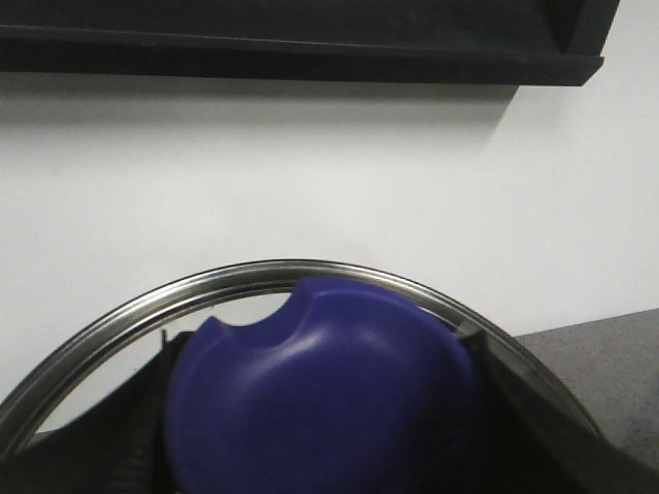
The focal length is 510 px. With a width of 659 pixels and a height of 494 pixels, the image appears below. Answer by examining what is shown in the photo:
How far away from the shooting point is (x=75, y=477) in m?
0.062

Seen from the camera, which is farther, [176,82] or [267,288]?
[176,82]

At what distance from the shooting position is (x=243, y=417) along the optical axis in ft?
0.303

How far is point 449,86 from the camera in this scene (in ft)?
1.400

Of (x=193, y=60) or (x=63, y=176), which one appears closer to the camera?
(x=193, y=60)

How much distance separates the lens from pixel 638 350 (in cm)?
59.2

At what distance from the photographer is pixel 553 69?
372 millimetres

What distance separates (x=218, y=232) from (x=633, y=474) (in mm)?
364

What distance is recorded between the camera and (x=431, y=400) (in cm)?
9.9

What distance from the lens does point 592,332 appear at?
61.9cm

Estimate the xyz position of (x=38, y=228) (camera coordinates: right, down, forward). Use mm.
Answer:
(-200, 2, 351)

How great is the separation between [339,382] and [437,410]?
0.019 metres

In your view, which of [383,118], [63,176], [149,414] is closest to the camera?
[149,414]

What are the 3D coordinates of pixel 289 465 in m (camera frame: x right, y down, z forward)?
(-0.007, 0.043, 0.092)

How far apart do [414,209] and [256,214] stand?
150 millimetres

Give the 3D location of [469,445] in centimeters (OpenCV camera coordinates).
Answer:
(2.6, 4.0, 9.4)

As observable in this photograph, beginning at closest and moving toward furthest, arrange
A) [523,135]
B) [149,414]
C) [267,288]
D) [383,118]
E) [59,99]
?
[149,414], [267,288], [59,99], [383,118], [523,135]

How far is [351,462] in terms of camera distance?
9.4 centimetres

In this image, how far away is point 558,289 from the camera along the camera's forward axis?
1.974ft

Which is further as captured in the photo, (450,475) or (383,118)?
(383,118)

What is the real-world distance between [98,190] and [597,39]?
0.372 metres

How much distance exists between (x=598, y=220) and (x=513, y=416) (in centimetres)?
56.1

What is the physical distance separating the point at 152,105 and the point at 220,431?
29.7cm
